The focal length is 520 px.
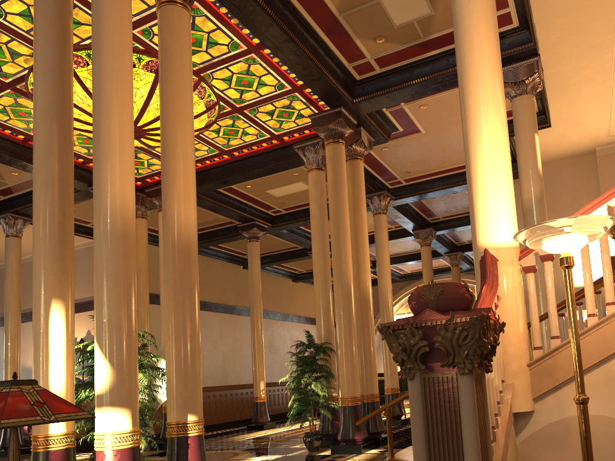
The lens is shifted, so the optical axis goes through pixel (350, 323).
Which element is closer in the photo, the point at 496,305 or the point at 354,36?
the point at 496,305

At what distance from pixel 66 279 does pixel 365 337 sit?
5516 millimetres

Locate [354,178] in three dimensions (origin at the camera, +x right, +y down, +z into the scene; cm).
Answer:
(6, -274, 986)

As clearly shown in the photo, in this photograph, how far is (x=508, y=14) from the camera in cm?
743

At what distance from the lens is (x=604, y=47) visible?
858 centimetres

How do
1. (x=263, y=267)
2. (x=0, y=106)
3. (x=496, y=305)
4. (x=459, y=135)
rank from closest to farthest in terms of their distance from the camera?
(x=496, y=305) → (x=0, y=106) → (x=459, y=135) → (x=263, y=267)

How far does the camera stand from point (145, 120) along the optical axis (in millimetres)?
8512

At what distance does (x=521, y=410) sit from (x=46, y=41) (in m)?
5.60

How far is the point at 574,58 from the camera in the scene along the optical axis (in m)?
8.84

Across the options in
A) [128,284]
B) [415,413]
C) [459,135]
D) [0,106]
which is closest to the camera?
[415,413]

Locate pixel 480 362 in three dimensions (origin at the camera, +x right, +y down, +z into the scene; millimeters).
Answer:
(561, 165, 2217)

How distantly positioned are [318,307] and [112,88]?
5.81m

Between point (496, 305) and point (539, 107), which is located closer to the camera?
point (496, 305)

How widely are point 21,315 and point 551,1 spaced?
1826 centimetres

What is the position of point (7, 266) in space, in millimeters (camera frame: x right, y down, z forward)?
(-8405, -1394, 12836)

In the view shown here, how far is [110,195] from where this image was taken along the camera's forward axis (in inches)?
180

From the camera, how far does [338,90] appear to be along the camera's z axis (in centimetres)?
853

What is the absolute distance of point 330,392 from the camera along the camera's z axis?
9785 mm

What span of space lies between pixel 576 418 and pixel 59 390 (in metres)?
4.42

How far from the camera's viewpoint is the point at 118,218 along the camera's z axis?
4.58m

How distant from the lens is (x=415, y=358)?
2.23m

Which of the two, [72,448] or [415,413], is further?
[72,448]

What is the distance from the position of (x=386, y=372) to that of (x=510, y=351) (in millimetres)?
9184
